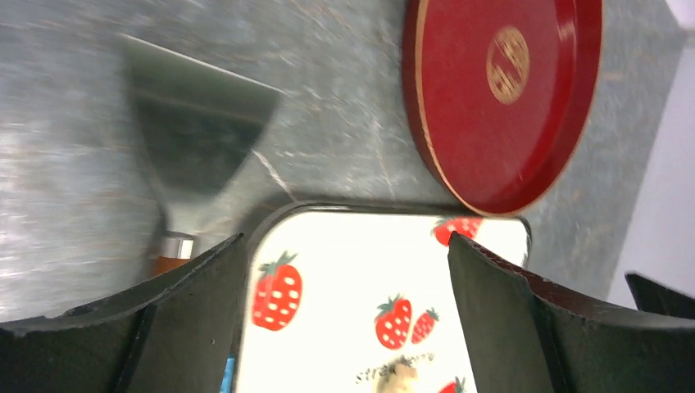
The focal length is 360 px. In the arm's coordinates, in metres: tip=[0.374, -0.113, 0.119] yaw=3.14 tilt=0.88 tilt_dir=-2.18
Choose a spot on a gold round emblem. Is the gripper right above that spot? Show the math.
Gold round emblem: pixel (507, 51)
Where the gripper would land: (258, 200)
Error right in the picture ≈ 0.258 m
Error up in the picture ≈ 0.122 m
Picture right, in the arm's axes = (cos(yaw), sin(yaw)) = (cos(3.14), sin(3.14)) = (-1.000, 0.002)
Picture up, in the arm's axes = (-sin(yaw), cos(yaw)) = (-0.002, -1.000)
Move = error right × picture right + error up × picture up = 0.258 × (-1.000, 0.002) + 0.122 × (-0.002, -1.000) = (-0.258, -0.121) m
Goal = tip + move = (0.374, -0.113) + (-0.258, -0.121) = (0.116, -0.234) m
Length of the move = √((-0.258)² + (-0.121)²) = 0.285 m
Lined up (within 0.02 m)? 0.285 ≥ 0.02, so no
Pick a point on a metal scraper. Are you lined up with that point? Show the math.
Metal scraper: pixel (203, 110)
Where the gripper would land: (258, 200)
Error right in the picture ≈ -0.031 m
Error up in the picture ≈ 0.058 m
Picture right, in the arm's axes = (cos(yaw), sin(yaw)) = (cos(3.14), sin(3.14)) = (-1.000, 0.002)
Picture up, in the arm's axes = (-sin(yaw), cos(yaw)) = (-0.002, -1.000)
Move = error right × picture right + error up × picture up = -0.031 × (-1.000, 0.002) + 0.058 × (-0.002, -1.000) = (0.031, -0.058) m
Goal = tip + move = (0.374, -0.113) + (0.031, -0.058) = (0.405, -0.171) m
Length of the move = √(0.031² + (-0.058)²) = 0.066 m
Lined up (within 0.02 m)? 0.066 ≥ 0.02, so no
